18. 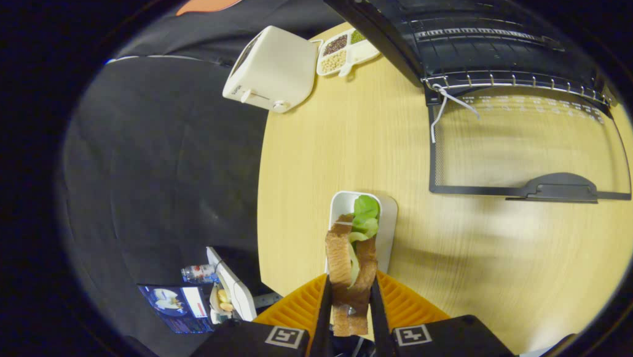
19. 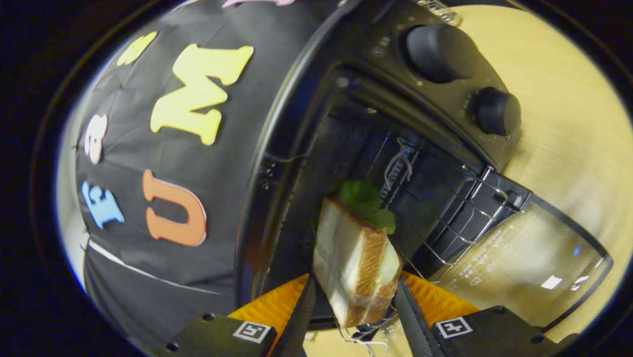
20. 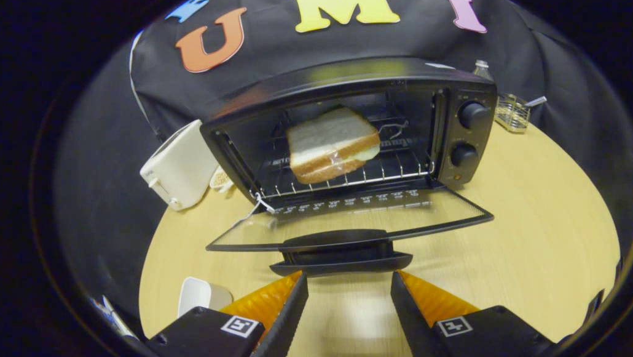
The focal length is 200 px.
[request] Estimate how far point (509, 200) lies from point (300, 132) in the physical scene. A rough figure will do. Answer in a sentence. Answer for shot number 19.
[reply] The estimated distance from point (509, 200) to point (300, 132) is 16 cm.
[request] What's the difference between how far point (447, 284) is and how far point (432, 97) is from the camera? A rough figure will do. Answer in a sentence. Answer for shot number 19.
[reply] The front-to-back separation from point (432, 97) back to point (447, 284) is 5 cm.
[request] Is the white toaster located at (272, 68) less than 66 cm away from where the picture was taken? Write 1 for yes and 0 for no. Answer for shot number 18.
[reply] 1
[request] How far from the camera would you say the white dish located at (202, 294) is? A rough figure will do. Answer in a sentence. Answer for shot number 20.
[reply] The white dish located at (202, 294) has a depth from the camera of 22 cm.
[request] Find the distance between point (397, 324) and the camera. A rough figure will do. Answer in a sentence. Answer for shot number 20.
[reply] The range from the camera to point (397, 324) is 14 cm.
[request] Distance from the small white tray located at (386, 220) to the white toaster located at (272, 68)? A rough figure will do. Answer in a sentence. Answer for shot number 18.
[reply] As the crow flies, the white toaster located at (272, 68) to the small white tray located at (386, 220) is 32 cm.
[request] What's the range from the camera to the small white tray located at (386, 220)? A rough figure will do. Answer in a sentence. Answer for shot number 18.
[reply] The camera is separated from the small white tray located at (386, 220) by 21 cm.
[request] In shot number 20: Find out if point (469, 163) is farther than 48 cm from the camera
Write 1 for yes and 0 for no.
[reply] 0
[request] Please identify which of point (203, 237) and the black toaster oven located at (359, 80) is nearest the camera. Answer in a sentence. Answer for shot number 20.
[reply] Comparing how far point (203, 237) and the black toaster oven located at (359, 80) are from the camera, the nearer is the black toaster oven located at (359, 80).
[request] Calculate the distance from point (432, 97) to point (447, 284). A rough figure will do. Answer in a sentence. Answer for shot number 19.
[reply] The distance of point (432, 97) from point (447, 284) is about 19 cm.
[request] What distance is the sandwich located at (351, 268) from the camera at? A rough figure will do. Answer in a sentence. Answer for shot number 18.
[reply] Relative to the camera, the sandwich located at (351, 268) sits at a depth of 11 cm.
